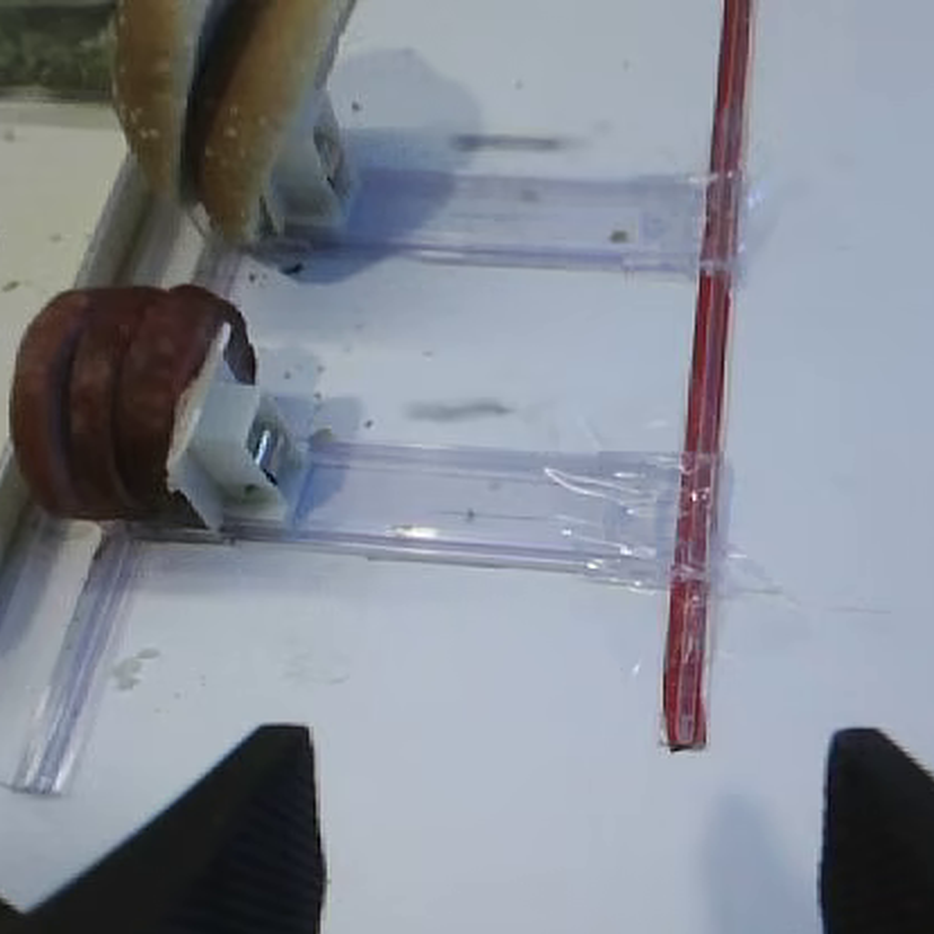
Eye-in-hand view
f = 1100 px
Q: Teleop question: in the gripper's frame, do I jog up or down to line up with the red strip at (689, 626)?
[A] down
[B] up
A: A
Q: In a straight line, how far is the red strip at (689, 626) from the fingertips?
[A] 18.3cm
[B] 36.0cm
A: A
